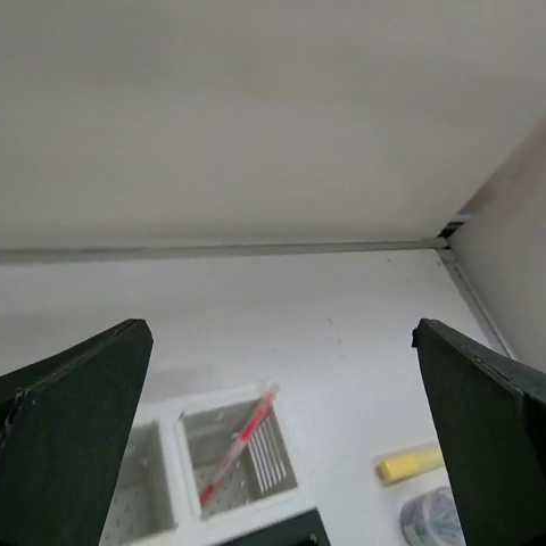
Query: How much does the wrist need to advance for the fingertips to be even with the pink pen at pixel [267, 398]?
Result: Approx. 2.9 in
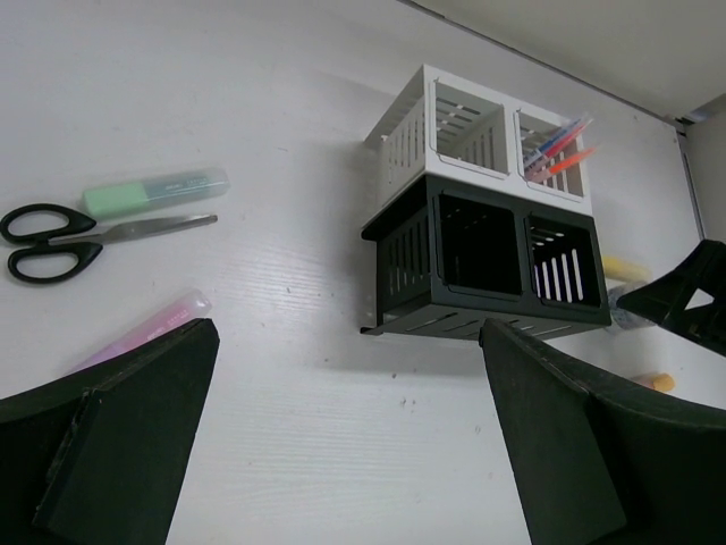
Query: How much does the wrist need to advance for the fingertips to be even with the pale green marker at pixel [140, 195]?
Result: Approx. 8.0 in
